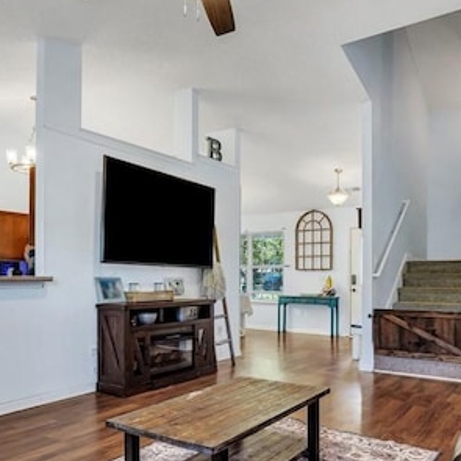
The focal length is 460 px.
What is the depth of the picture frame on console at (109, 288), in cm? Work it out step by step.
Opposite edges: (95, 289), (124, 289)
Physical span ≈ 27.1 cm
Apparent span = 124 − 95 = 29 px
Depth = focal length × physical span / apparent span = 460 × 27.1 / 29 = 429.9 cm
